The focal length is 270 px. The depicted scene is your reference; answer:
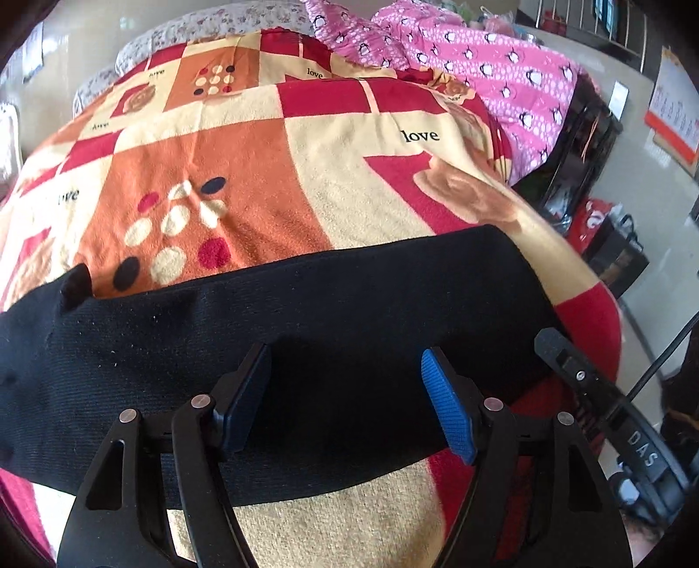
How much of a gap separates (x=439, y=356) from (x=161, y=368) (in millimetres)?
127

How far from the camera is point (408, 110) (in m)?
0.335

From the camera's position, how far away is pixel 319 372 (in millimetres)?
113

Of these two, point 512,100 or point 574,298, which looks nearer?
point 574,298

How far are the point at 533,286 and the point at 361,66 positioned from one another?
102.4cm

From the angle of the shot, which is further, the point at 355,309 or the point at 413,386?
the point at 355,309

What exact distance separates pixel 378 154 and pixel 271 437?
300 mm

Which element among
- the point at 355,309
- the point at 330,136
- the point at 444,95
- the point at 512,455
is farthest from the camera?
the point at 444,95

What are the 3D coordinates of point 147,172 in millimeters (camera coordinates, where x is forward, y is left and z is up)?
(230, 232, 131)

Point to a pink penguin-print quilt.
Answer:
[503, 74]

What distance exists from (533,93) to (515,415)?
0.848m

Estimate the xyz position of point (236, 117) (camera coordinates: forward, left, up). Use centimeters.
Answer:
(27.9, 14.3, 21.7)

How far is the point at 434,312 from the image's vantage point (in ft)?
0.440

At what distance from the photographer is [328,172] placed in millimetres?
252

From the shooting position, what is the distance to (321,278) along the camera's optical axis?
0.144 metres

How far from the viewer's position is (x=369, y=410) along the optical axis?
10.5 centimetres

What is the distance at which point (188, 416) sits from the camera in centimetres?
6.2

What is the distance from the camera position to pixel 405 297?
0.139 meters
